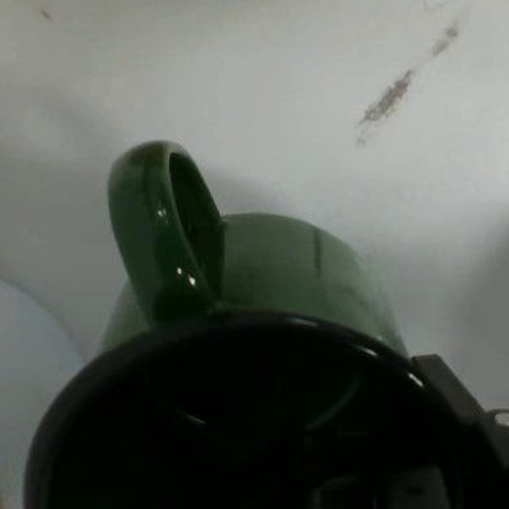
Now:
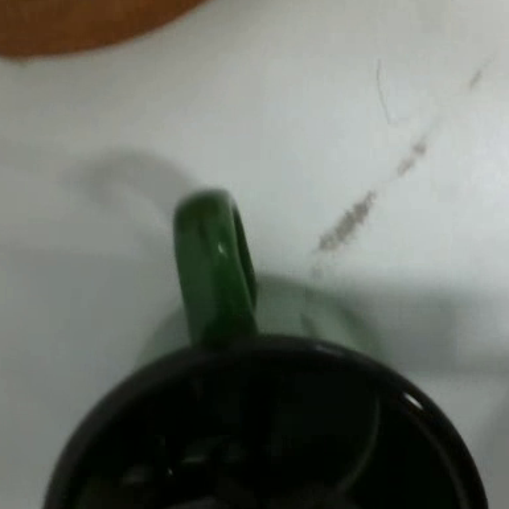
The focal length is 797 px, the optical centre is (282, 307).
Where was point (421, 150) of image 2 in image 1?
[453, 33]
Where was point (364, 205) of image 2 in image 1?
[403, 82]
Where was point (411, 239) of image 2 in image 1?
[444, 113]
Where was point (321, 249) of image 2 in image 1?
[366, 120]
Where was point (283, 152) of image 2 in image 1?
[335, 35]
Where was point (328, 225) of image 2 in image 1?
[372, 100]
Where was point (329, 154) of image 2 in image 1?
[375, 36]
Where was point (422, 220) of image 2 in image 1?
[453, 95]
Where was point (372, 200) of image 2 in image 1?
[410, 77]
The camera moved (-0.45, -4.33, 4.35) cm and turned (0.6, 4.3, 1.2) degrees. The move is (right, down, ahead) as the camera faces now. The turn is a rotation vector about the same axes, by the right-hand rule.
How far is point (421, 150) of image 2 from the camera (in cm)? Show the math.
In image 1: (453, 33)
Lens distortion: small
With the camera's turn undone = (453, 33) rotated by (-0.6, -4.3, -1.2) degrees = (385, 43)
Disparity in y = 43 − 150 = -107 px
Pixels from centre = 43 − 307 = -264 px
Depth = (focal length × move down − pixels from centre × move ahead) ÷ disparity = (797 × (-4.33) − (-264) × 4.35) ÷ (-107) = (-3451.01 − (-1148.4)) ÷ (-107) = -2302.61 ÷ (-107) = 21.5 cm
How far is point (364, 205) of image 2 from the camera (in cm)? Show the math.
In image 1: (403, 82)
Lens distortion: small
With the camera's turn undone = (403, 82) rotated by (-0.6, -4.3, -1.2) degrees = (338, 91)
Disparity in y = 91 − 205 = -114 px
Pixels from centre = 91 − 307 = -216 px
Depth = (focal length × move down − pixels from centre × move ahead) ÷ disparity = (797 × (-4.33) − (-216) × 4.35) ÷ (-114) = (-3451.01 − (-939.6)) ÷ (-114) = -2511.41 ÷ (-114) = 22.0 cm
